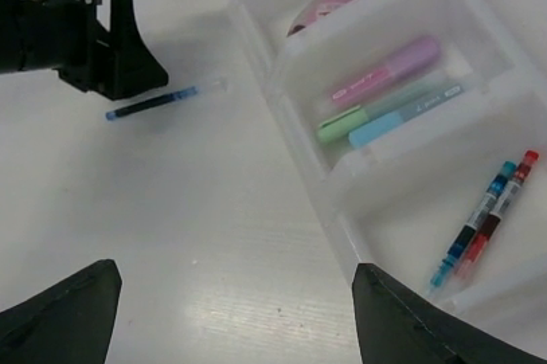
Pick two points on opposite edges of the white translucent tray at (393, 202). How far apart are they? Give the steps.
Physical span ≈ 18.1 cm
Edge pixels: (306, 188), (516, 45)
Span in pixels = √((516 - 306)² + (188 - 45)²) = 254 px
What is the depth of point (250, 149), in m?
0.503
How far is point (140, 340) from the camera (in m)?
0.480
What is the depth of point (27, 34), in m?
0.424
